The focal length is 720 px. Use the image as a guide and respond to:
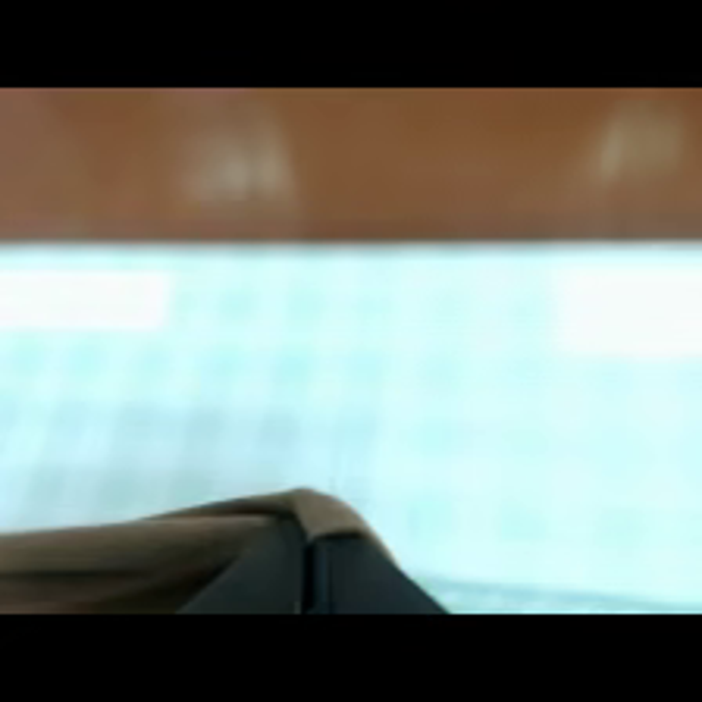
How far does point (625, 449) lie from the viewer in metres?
0.65

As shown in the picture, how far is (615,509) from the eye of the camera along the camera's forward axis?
0.63m

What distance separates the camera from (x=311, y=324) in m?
0.78

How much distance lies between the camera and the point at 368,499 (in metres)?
0.67

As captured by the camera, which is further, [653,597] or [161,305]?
[161,305]

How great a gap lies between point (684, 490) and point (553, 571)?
13.7cm

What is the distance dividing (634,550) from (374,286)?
1.206ft

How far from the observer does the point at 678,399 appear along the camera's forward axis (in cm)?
66.5

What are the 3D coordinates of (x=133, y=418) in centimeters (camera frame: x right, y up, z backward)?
(-18.0, -3.0, -75.4)

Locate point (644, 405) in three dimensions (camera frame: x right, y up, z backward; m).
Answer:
(0.314, -0.015, -0.667)

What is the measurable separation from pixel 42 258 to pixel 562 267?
61.1cm

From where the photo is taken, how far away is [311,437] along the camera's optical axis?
71.0cm

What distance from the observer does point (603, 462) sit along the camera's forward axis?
2.124 feet

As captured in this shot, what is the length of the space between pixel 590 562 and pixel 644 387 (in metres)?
0.18

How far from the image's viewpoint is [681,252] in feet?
2.43

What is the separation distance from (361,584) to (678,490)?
57.4 centimetres

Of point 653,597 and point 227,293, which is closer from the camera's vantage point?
point 653,597

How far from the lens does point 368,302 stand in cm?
78.0

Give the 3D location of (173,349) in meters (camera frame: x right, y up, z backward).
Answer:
(-0.144, 0.045, -0.788)

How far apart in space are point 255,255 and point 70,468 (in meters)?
0.32
